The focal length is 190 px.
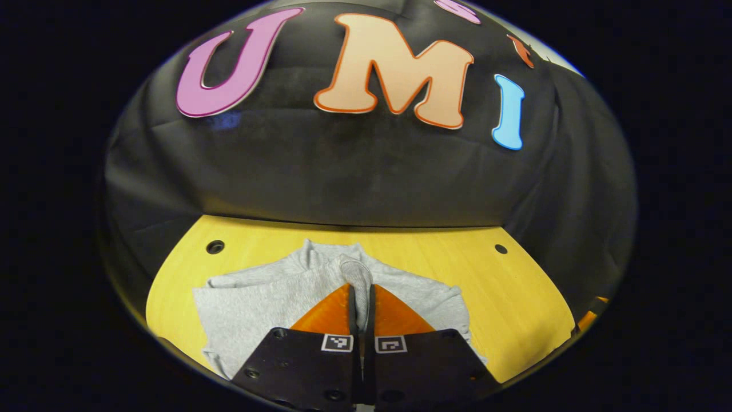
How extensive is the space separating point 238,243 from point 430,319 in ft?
1.488

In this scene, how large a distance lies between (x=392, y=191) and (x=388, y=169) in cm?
6.4

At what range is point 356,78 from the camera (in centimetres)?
27.3

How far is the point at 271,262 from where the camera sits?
12.63 inches

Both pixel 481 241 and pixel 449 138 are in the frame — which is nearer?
pixel 449 138

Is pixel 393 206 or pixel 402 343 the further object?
pixel 393 206

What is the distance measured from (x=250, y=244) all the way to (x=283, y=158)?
9.69 inches

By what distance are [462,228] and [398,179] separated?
337 millimetres

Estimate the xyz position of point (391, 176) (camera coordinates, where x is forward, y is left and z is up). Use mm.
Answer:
(411, -60, 82)

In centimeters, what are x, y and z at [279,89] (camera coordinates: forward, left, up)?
(26.0, 16.9, 26.7)

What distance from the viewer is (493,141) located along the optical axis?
377 mm

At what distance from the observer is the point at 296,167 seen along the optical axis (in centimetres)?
37.7

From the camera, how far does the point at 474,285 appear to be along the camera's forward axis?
1.148 ft

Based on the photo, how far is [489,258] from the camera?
1.442ft

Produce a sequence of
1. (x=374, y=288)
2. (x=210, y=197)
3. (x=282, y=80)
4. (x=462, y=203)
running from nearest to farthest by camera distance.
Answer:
1. (x=374, y=288)
2. (x=282, y=80)
3. (x=210, y=197)
4. (x=462, y=203)

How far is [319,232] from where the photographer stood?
18.40 inches

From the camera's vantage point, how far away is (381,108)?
318 mm

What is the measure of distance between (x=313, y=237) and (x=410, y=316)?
388mm

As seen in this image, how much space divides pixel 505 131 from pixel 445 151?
22.6 cm

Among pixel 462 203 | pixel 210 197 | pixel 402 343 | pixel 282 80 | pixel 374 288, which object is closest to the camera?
pixel 402 343

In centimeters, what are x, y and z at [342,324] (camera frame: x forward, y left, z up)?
(8.1, 1.2, -7.3)

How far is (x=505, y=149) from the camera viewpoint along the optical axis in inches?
15.44

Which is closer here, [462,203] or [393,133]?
[393,133]
